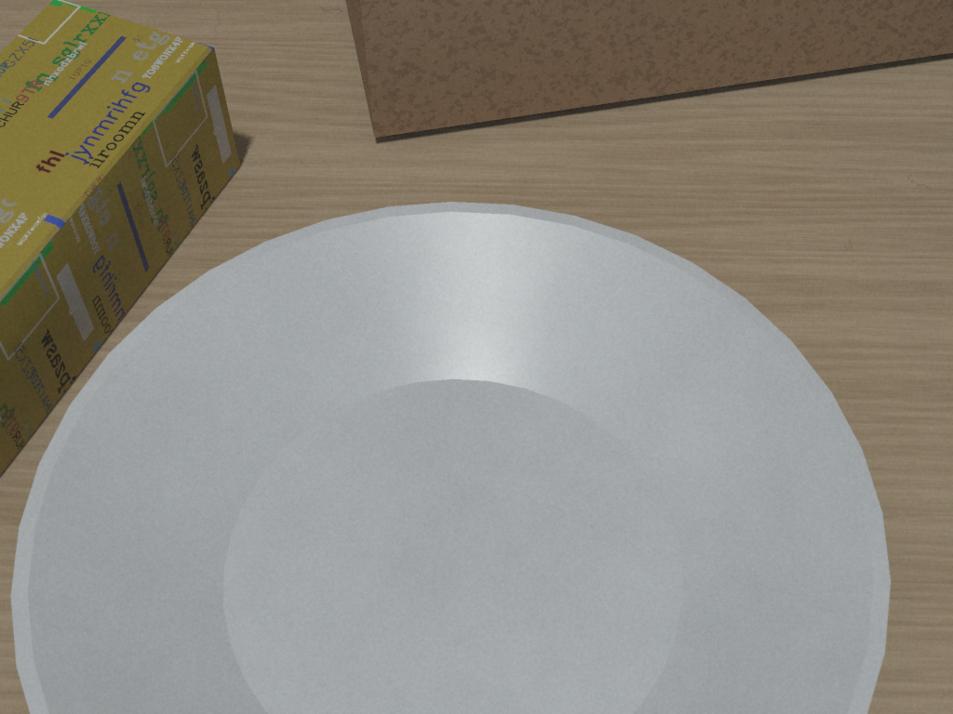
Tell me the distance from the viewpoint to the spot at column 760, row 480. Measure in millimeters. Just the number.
262
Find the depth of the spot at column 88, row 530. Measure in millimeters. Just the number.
253
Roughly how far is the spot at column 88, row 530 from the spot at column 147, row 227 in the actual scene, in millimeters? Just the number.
79
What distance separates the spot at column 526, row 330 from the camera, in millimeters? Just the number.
290
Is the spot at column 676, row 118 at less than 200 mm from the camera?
no
